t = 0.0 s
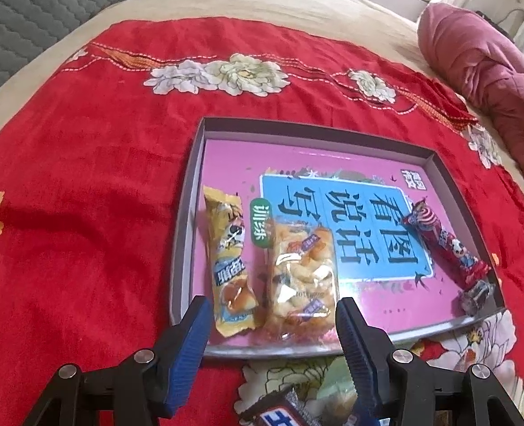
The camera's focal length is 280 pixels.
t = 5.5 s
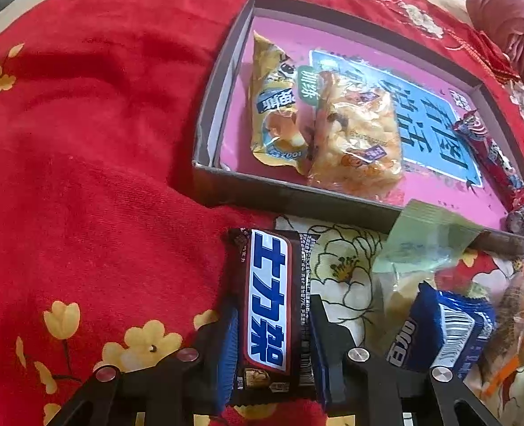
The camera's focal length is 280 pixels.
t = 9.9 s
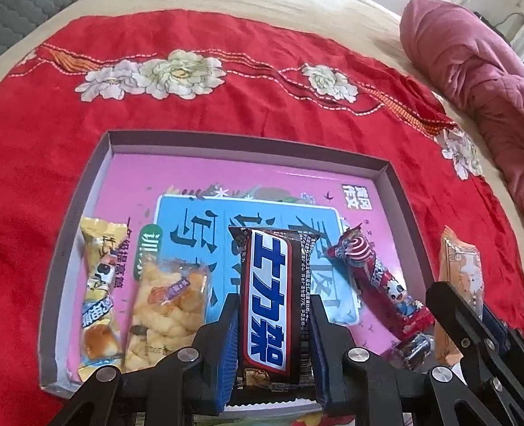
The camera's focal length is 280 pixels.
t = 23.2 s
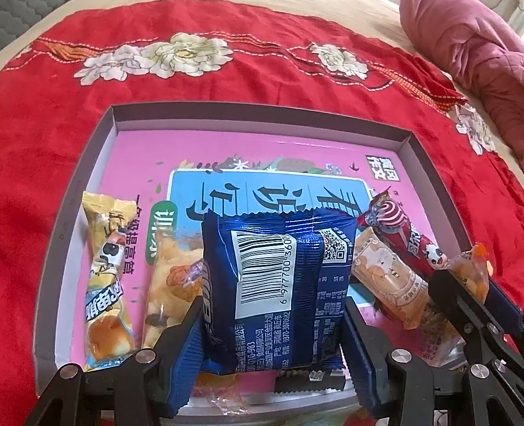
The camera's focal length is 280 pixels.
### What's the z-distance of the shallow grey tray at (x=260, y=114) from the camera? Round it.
0.24 m

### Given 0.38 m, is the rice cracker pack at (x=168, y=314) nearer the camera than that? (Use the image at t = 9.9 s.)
yes

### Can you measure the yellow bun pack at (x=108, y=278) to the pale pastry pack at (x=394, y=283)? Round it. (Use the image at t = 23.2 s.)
0.17 m

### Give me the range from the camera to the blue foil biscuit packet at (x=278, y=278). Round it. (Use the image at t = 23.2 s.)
0.09 m

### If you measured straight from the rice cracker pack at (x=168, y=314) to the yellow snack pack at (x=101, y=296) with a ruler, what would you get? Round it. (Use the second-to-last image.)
0.05 m

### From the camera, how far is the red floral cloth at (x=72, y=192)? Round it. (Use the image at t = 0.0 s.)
0.20 m

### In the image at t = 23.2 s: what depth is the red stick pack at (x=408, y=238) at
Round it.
0.18 m

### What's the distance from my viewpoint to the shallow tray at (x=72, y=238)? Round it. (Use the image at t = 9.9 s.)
0.18 m

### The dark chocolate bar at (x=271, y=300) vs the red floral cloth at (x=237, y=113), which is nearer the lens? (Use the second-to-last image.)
the dark chocolate bar

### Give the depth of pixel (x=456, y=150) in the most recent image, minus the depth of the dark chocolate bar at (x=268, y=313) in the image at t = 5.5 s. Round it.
0.21 m

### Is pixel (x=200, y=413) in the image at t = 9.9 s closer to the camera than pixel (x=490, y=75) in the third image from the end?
yes

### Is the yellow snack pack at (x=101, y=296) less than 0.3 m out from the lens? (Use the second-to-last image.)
yes

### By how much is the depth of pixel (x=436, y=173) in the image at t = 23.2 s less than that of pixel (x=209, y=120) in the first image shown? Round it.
0.05 m

